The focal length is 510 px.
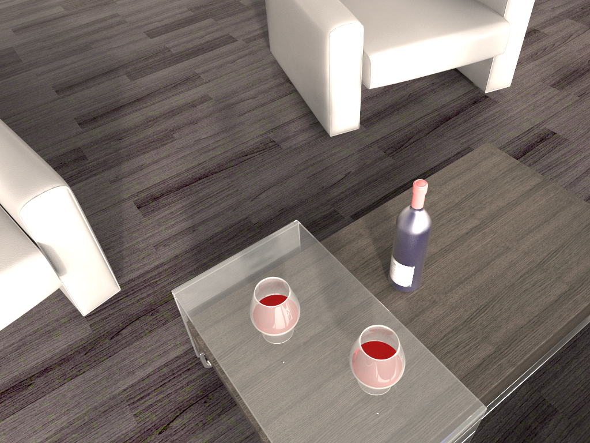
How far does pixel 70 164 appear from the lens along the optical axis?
88.3 inches

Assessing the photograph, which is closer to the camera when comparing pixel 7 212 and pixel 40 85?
pixel 7 212

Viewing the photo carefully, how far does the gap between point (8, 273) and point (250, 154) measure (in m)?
1.13

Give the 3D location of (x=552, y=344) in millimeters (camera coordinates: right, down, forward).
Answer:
(692, 381, 1370)

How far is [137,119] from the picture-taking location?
2451 millimetres

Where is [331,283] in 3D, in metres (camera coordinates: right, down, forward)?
(0.09, 0.21, 1.30)

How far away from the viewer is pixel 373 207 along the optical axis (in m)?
1.96

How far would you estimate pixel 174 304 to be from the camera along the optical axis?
1.70 metres

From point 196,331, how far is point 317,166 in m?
1.00

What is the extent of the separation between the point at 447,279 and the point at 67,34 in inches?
109

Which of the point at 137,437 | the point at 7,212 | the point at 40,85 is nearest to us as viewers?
the point at 137,437

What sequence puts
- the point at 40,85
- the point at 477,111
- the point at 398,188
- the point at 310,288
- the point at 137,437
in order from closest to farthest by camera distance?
the point at 310,288, the point at 137,437, the point at 398,188, the point at 477,111, the point at 40,85

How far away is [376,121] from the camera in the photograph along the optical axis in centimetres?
234

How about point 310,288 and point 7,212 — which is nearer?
point 310,288

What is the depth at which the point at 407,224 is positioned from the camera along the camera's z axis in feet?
3.98

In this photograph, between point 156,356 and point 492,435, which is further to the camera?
point 156,356

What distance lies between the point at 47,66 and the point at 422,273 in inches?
96.4

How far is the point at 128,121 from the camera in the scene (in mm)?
2442

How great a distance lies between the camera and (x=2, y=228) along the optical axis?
1413 millimetres

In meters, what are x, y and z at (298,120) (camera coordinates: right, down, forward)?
(0.02, -0.38, 2.38)

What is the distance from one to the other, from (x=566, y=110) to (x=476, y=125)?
0.43m

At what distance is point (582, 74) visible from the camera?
2.52 m

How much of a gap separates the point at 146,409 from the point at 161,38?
223 cm
